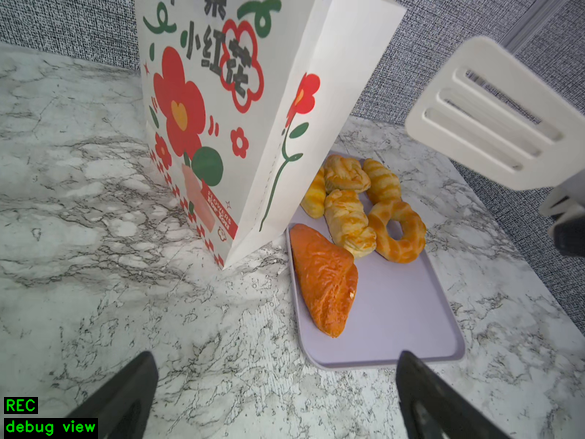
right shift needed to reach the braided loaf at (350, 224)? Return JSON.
{"result": true}

